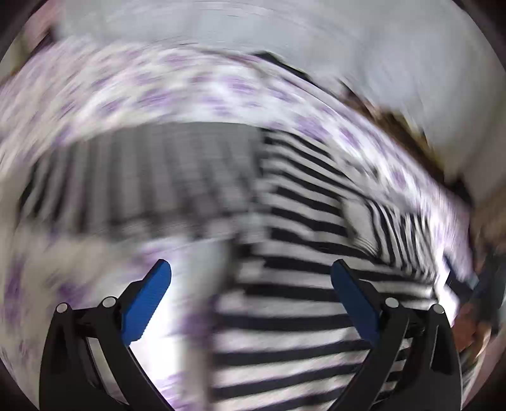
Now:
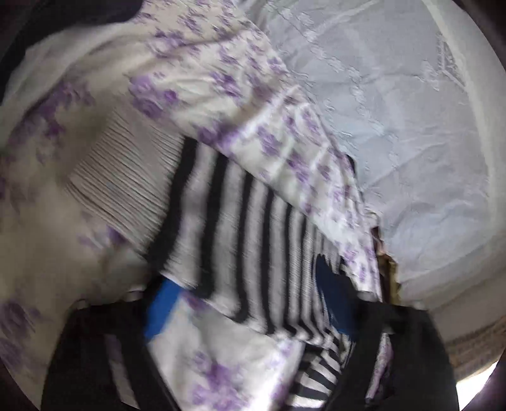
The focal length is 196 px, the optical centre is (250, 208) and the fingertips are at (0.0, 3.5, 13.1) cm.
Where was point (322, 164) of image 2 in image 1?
[196, 75]
